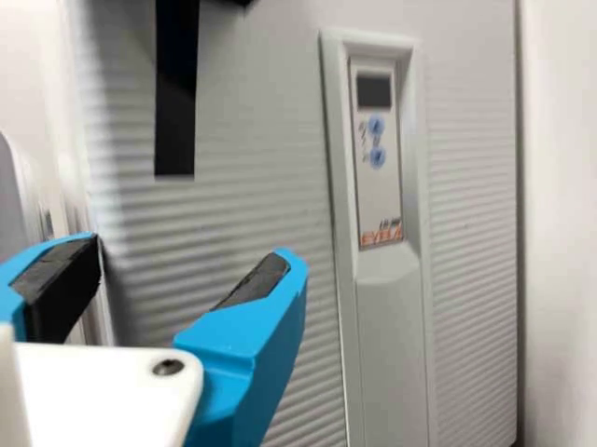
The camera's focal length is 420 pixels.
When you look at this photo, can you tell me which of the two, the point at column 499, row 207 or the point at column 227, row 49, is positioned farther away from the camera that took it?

The point at column 499, row 207

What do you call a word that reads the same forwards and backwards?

A palindrome

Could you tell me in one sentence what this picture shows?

Blue and black gripper fingers are in front of a light grey ridged appliance that has a narrow vertical panel with a small dark display and blue buttons.

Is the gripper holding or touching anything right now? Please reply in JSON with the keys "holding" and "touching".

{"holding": null, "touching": null}

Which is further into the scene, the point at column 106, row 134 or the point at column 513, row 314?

The point at column 513, row 314

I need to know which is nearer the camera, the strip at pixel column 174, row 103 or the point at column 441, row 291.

The strip at pixel column 174, row 103

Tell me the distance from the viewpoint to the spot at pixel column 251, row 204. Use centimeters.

About 22.6 cm

